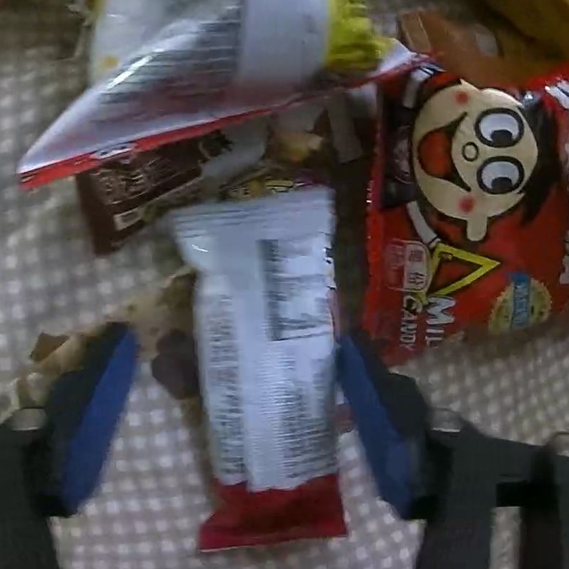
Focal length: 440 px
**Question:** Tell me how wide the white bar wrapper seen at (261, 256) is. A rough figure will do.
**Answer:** 0.04 meters

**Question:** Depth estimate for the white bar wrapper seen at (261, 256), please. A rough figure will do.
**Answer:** 0.11 meters

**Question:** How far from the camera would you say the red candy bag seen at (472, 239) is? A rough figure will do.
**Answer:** 0.11 meters

